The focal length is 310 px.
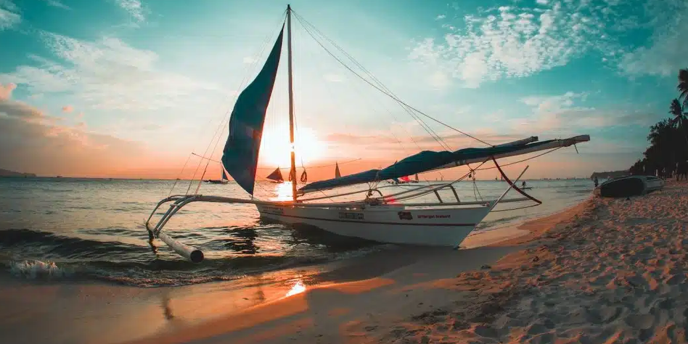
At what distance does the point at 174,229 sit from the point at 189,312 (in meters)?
12.5

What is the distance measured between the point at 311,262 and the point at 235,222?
11536 millimetres

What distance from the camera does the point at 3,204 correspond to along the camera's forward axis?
2511 centimetres

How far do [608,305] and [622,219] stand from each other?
37.1 feet

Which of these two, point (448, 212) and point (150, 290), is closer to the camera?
point (150, 290)

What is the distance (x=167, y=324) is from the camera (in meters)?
4.72

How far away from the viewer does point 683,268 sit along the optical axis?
5278mm

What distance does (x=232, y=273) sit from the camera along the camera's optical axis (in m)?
8.22

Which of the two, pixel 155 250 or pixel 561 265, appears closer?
pixel 561 265

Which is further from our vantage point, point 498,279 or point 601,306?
point 498,279

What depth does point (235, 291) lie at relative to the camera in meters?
6.65

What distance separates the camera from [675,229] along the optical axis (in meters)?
9.06

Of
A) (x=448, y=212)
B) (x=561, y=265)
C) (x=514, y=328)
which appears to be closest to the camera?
(x=514, y=328)

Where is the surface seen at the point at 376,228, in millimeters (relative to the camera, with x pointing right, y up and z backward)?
(1171, -2060, -11369)

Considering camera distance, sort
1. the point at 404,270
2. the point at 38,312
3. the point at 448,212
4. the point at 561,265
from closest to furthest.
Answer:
1. the point at 38,312
2. the point at 561,265
3. the point at 404,270
4. the point at 448,212

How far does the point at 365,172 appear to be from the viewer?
12.2 m

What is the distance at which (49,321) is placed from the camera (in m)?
4.81

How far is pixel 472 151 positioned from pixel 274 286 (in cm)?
671

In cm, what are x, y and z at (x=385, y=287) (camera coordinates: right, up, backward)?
(83, -234, -634)

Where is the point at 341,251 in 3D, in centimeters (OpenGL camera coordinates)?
(-11, -276, -1081)

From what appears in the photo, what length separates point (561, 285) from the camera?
5017mm

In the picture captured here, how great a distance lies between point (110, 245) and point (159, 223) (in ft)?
5.81

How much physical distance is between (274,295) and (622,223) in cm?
1235
